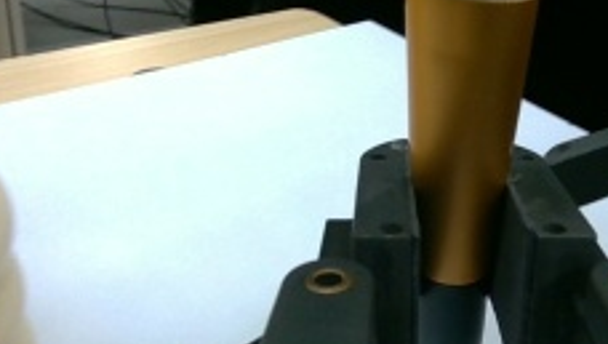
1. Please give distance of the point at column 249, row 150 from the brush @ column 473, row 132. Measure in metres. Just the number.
0.326
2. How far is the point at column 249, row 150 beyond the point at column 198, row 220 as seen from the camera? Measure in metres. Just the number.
0.062
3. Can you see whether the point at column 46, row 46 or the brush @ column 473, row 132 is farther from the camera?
point at column 46, row 46
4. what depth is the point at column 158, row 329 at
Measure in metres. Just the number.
0.276
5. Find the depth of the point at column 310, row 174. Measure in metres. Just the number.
0.388
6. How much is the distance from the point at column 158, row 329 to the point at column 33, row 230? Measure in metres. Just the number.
0.091
